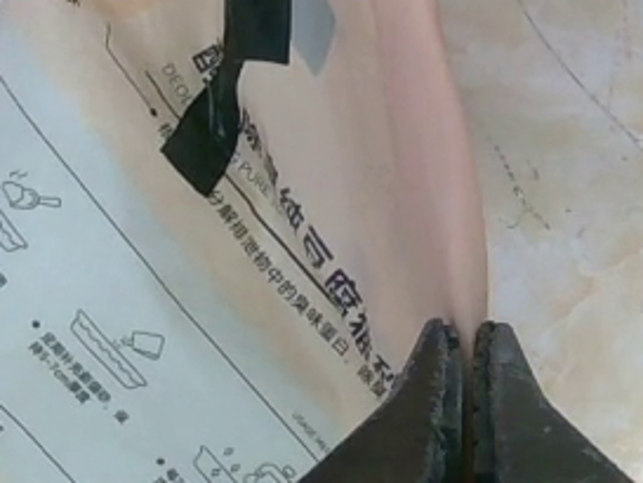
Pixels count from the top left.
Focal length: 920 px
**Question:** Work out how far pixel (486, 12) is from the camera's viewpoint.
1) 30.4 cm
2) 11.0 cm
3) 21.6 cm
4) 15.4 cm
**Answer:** 1) 30.4 cm

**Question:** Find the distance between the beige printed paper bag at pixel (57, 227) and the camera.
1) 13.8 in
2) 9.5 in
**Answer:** 2) 9.5 in

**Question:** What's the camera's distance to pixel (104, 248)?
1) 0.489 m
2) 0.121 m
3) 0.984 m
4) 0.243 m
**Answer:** 4) 0.243 m

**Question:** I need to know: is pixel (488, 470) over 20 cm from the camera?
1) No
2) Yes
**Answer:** 1) No

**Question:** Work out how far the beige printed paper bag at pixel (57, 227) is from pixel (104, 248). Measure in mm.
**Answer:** 12 mm

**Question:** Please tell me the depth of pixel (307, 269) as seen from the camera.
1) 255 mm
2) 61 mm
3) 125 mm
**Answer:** 1) 255 mm

